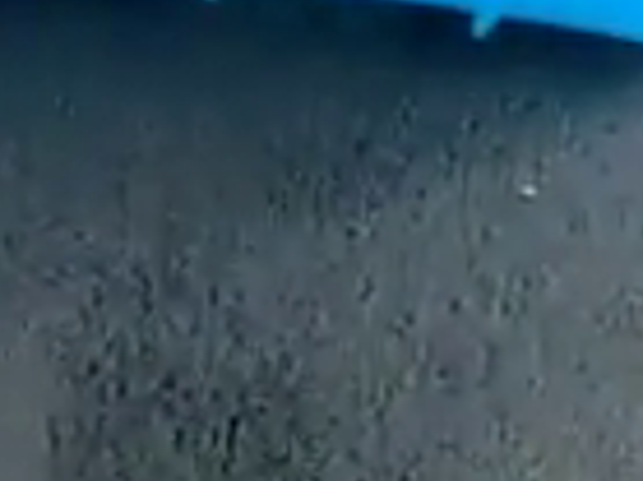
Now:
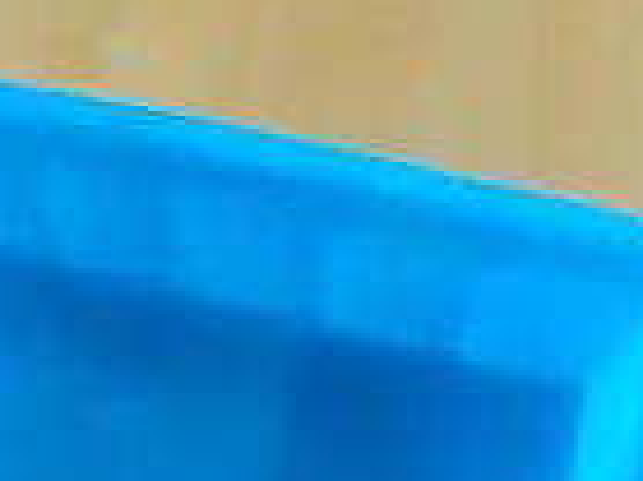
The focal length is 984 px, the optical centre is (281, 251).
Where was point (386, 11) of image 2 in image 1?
out of view
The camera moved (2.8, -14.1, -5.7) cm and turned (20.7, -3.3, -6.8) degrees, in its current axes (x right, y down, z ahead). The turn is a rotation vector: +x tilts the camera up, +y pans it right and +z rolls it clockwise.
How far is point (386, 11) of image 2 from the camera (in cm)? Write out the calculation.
Same point in image 1: out of view, so can't triangulate
Depth by eye: about 118.9 cm
